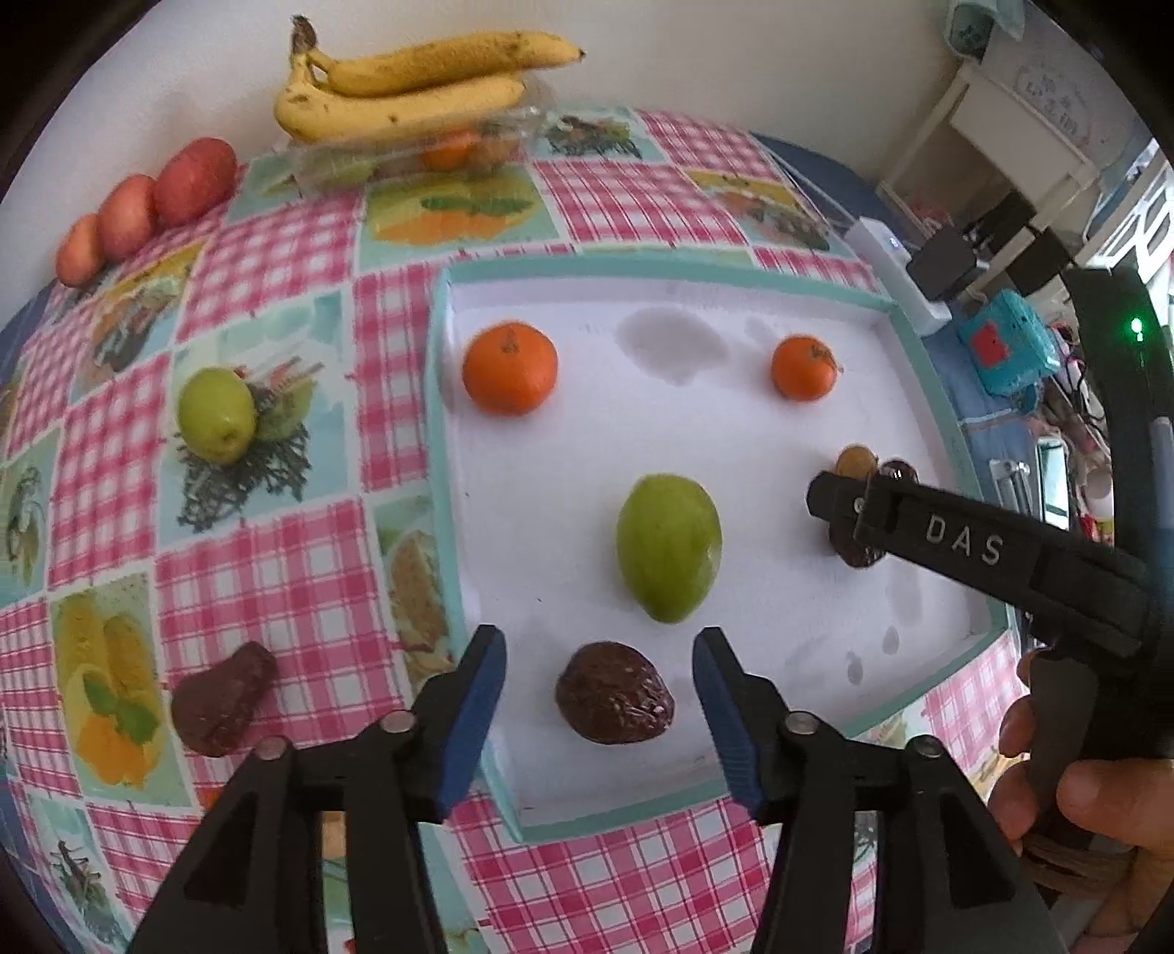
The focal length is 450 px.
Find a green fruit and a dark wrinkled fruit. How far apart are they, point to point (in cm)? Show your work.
Green fruit: pixel (670, 528), depth ≈ 15.0 cm
Dark wrinkled fruit: pixel (613, 697), depth ≈ 13.7 cm
Difference in the image plane ≈ 5.8 cm
Depth difference = 15.0 - 13.7 = 1.3 cm
Total distance = √(difference in the image plane² + depth difference²) = √(5.8² + 1.3²) = 5.9 cm
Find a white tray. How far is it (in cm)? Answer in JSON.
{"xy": [532, 492], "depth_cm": 18.0}
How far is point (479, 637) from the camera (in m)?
0.105
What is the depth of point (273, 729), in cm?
13.4
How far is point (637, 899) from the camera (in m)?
0.138
